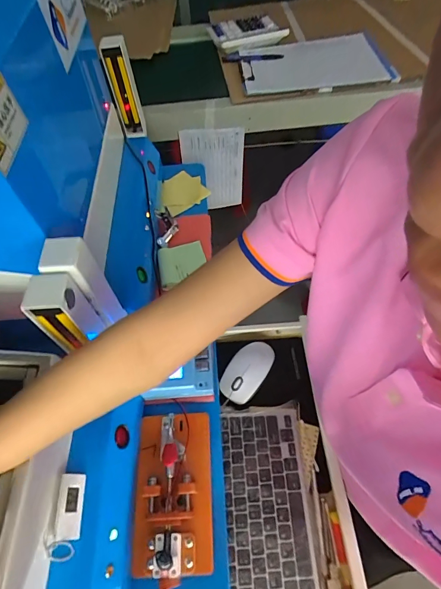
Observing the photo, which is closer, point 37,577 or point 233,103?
point 37,577

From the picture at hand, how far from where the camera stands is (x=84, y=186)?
0.714 meters

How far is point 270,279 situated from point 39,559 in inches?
13.37

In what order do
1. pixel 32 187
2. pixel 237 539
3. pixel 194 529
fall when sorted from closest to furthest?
1. pixel 194 529
2. pixel 237 539
3. pixel 32 187

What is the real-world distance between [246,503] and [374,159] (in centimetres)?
44.2

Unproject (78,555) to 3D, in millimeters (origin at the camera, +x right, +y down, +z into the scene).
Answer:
(-138, 252, 342)

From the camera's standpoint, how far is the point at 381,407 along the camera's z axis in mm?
281

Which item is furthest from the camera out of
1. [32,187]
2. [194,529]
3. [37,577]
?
[32,187]

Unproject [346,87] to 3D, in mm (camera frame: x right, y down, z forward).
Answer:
(260, -427, 729)

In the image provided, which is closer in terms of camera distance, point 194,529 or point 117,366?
point 117,366

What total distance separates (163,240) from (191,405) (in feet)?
0.941

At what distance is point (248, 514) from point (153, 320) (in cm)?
32.9

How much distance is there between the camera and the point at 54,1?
0.400 metres

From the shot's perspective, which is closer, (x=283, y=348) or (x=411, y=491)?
(x=411, y=491)

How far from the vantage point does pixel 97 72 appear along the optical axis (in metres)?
0.585

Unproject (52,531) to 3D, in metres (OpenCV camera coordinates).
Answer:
(-0.162, 0.228, 0.341)

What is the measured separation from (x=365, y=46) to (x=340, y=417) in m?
0.810

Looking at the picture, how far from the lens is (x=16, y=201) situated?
32.4cm

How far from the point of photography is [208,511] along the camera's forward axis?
408 millimetres

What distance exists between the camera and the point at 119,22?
90.5 centimetres

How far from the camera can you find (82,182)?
72.5 centimetres

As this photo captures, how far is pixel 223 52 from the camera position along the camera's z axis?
2.596ft

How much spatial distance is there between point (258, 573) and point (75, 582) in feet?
0.723
